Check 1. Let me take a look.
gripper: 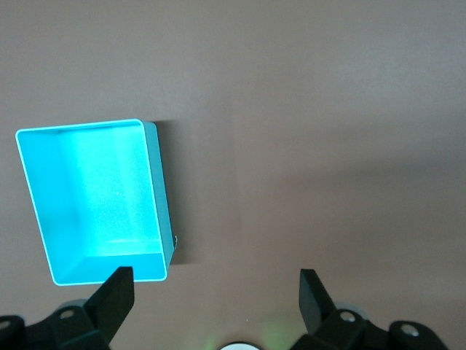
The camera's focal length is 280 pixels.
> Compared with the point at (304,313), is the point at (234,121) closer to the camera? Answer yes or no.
no
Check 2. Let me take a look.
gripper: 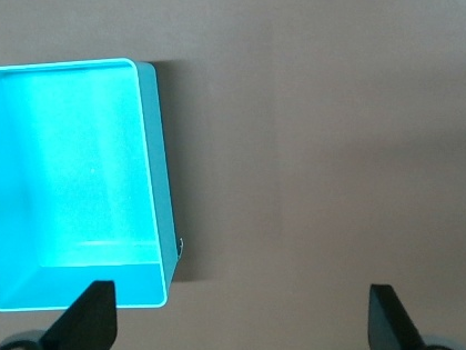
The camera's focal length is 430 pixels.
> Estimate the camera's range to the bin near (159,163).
around 23.5 inches
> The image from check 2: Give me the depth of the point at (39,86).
around 24.4 inches
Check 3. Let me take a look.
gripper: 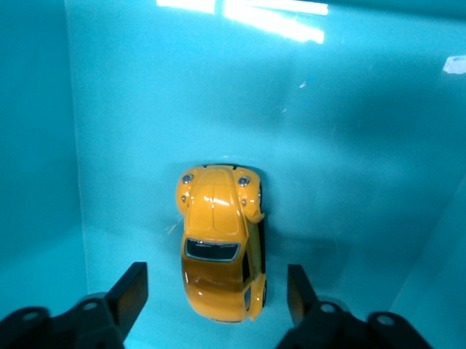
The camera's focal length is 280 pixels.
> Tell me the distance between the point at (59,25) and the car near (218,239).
around 5.6 inches
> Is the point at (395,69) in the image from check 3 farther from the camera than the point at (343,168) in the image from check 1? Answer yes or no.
no
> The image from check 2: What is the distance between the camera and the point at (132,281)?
around 25.2 inches
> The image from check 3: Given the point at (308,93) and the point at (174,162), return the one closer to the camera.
the point at (308,93)
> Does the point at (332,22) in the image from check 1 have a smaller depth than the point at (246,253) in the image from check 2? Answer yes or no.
yes
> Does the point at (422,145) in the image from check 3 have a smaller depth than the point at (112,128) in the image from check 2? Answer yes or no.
yes
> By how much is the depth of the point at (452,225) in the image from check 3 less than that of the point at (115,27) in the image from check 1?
16.3 inches
